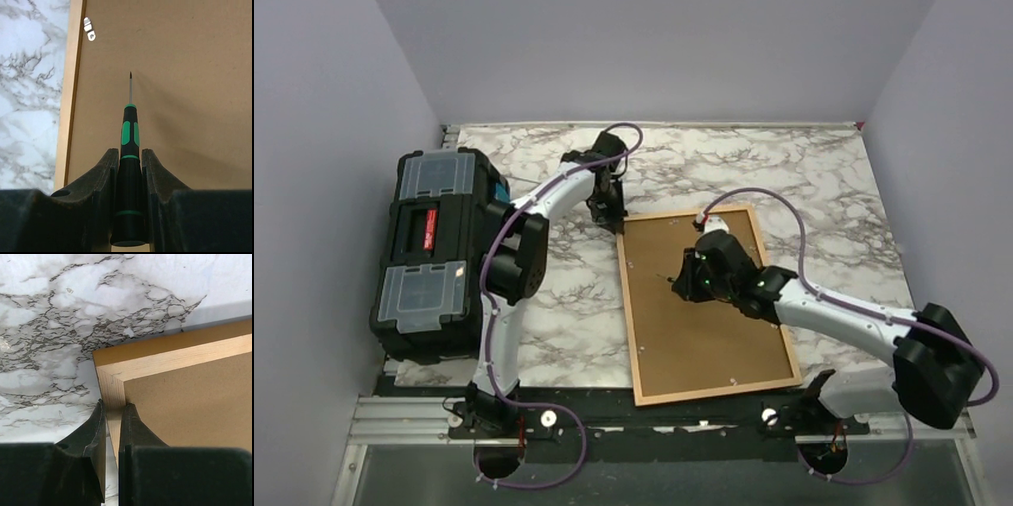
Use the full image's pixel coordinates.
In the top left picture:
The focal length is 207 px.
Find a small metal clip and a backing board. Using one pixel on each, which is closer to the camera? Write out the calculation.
Small metal clip: at (90, 29), depth ≈ 22.9 cm
Backing board: at (223, 105), depth ≈ 18.8 cm
Compare the depths: 18.8 < 22.9
Closer: backing board
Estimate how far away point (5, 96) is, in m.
0.296
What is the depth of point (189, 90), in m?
0.197
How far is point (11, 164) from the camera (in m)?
0.307
